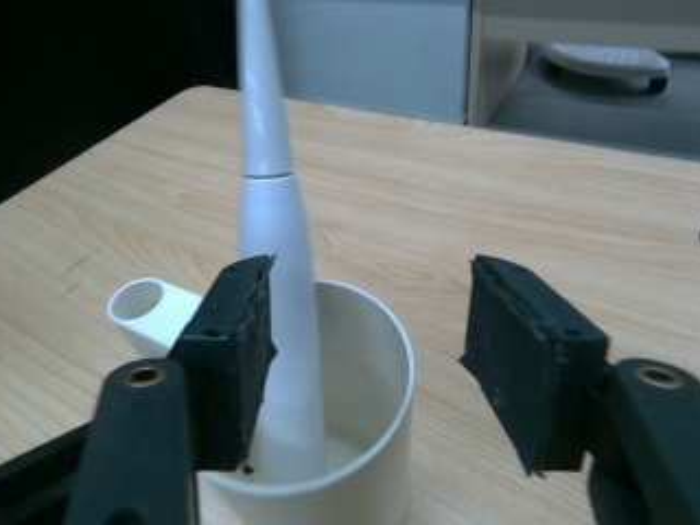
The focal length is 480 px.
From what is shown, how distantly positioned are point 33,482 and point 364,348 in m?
0.134

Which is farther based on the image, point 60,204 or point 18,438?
point 60,204

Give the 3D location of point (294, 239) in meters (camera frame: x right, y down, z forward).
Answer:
(-0.017, -0.007, 0.147)

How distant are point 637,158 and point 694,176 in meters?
0.038

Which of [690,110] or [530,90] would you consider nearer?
[690,110]

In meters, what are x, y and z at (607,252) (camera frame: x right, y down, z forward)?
(0.158, -0.006, 0.298)

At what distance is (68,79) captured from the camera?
1.105 meters

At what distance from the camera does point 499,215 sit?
0.333 m

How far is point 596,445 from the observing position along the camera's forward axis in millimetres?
71

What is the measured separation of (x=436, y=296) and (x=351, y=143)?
198 mm

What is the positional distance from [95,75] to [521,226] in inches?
47.68

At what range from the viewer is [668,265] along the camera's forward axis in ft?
0.935

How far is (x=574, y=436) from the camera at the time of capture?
7.3 cm

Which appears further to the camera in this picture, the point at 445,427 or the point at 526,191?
the point at 526,191

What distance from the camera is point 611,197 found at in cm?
33.4

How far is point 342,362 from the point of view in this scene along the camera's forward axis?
19.7 cm

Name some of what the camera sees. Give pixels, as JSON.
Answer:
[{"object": "toothbrush handle", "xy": [281, 285]}]

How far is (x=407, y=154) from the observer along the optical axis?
40.4cm
